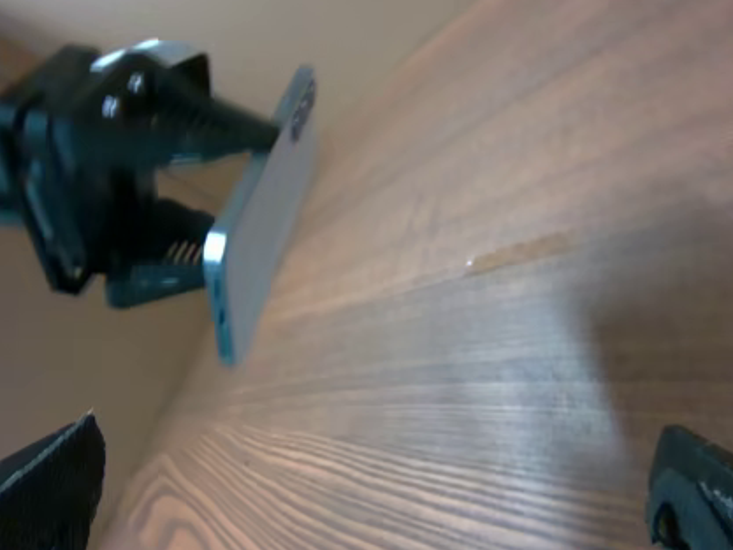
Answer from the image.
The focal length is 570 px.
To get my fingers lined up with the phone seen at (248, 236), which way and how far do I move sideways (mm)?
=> Left 47 mm.
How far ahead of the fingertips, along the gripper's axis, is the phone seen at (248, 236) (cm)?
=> 11.6 cm.
